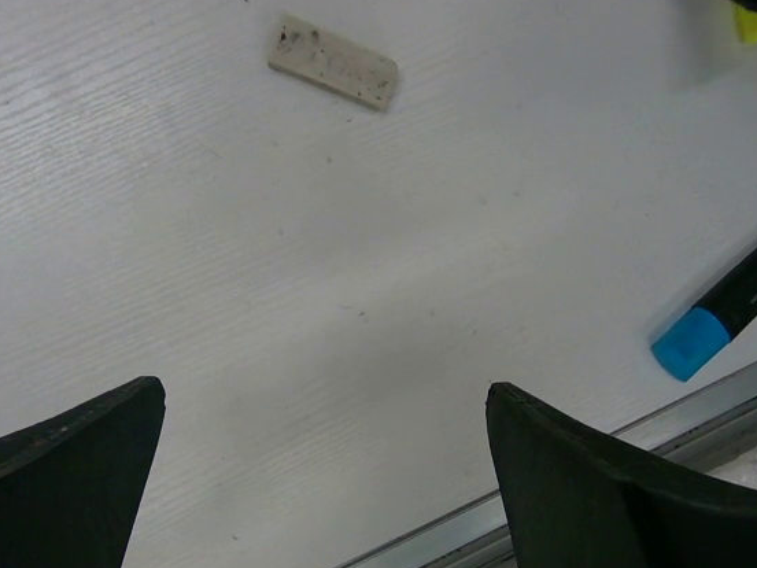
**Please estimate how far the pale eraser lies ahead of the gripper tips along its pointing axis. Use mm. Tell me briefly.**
To be level with the pale eraser, the gripper must still advance 152 mm.

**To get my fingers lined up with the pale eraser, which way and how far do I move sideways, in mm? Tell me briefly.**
Measured left/right from the fingertips, the pale eraser sits 6 mm left.

